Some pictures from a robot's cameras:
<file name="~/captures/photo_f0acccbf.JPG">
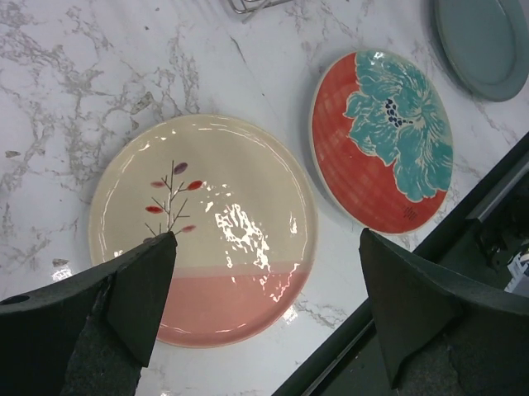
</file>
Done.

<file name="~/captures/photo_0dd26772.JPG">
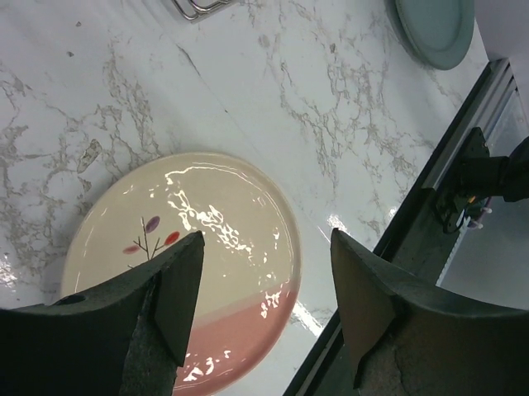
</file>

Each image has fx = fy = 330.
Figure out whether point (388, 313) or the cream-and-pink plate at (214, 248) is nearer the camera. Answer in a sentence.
It's point (388, 313).
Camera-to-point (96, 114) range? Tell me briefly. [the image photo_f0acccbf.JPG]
10.6 inches or so.
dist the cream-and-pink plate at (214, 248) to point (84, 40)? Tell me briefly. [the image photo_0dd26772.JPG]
7.5 inches or so.
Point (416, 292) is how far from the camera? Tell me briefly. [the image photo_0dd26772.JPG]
Close to 3.1 inches.
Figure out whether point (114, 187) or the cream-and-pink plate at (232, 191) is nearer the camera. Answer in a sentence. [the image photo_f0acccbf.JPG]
I'd say point (114, 187).
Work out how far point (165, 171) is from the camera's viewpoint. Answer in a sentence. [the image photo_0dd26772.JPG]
I'd say 10.4 inches.
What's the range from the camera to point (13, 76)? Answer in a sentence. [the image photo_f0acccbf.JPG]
The depth is 9.7 inches.
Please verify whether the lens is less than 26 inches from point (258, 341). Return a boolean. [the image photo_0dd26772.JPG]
true
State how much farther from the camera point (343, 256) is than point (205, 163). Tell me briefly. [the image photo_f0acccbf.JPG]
Looks like 2.3 inches.
